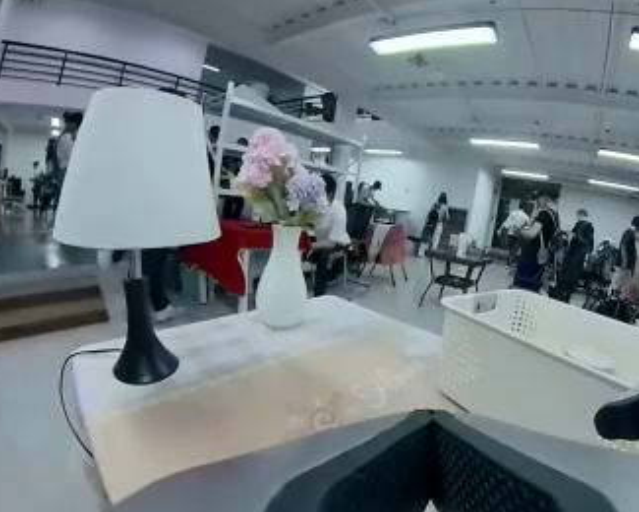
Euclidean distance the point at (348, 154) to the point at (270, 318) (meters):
3.93
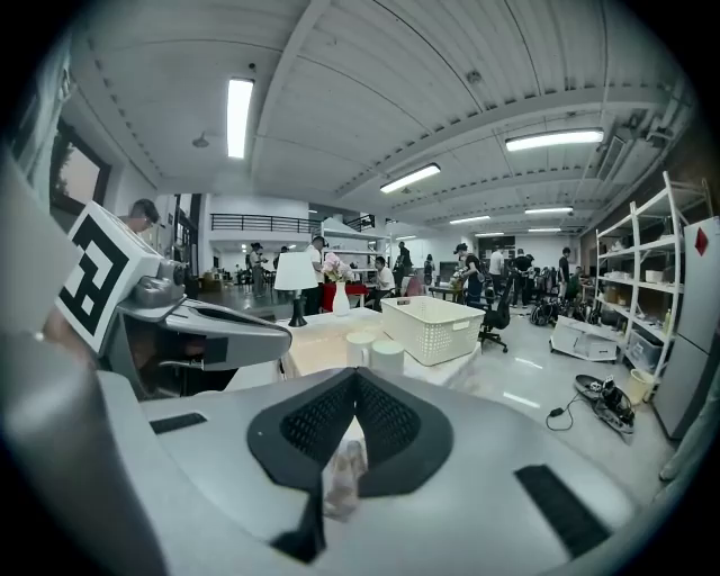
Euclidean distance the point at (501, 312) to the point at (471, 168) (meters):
2.49
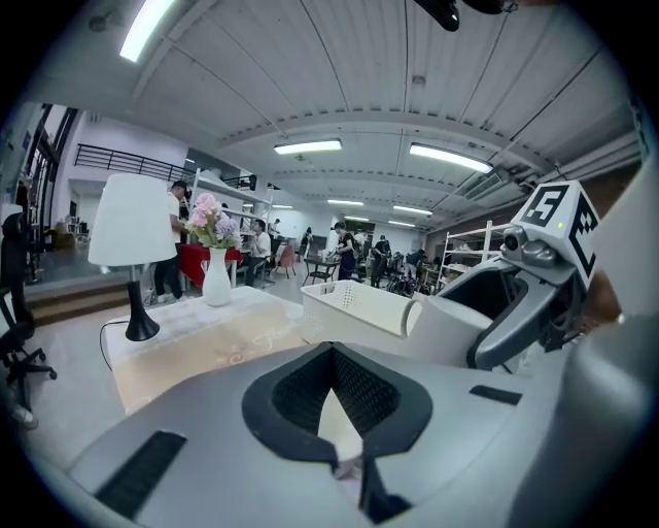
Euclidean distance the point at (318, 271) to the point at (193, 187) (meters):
2.82
